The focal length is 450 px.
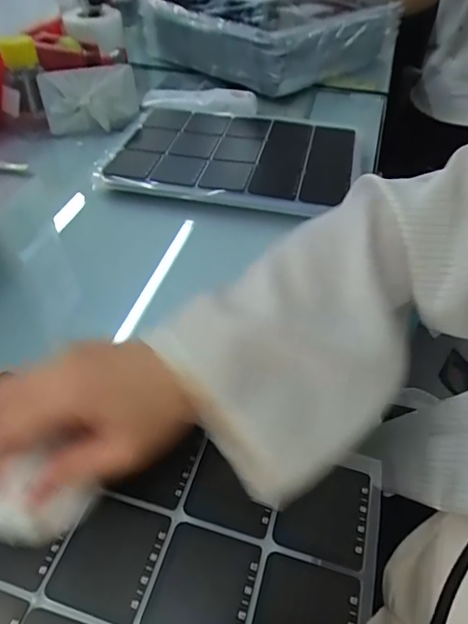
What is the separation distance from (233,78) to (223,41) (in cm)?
5.4

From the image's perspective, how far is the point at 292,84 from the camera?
0.665m

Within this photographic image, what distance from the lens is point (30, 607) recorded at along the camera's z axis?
0.227 metres

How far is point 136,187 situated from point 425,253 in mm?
295

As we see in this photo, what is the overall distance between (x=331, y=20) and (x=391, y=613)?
73.9cm

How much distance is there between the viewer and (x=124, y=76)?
1.919 feet

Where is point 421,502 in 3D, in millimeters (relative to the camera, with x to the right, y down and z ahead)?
(146, 148, 352)

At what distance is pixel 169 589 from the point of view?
0.770 ft

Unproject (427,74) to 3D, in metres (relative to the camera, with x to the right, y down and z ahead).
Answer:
(0.458, -0.563, 1.073)

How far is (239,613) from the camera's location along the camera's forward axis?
22.7 cm

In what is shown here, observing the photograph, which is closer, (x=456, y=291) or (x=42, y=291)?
(x=456, y=291)

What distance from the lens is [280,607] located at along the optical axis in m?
0.230

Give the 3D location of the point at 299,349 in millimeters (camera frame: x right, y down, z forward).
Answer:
(37, 22, 261)

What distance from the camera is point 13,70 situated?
0.557 metres

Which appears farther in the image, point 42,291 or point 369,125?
point 42,291

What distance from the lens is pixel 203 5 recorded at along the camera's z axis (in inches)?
27.50

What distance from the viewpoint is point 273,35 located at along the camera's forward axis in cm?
60.0

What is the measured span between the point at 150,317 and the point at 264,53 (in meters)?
0.395

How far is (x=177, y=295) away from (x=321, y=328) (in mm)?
327

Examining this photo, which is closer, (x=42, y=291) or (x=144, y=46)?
(x=144, y=46)

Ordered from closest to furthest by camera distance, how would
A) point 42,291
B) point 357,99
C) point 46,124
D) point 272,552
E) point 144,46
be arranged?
point 272,552 < point 46,124 < point 357,99 < point 144,46 < point 42,291

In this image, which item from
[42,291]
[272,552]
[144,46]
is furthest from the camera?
[42,291]

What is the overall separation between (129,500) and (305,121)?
49.8cm
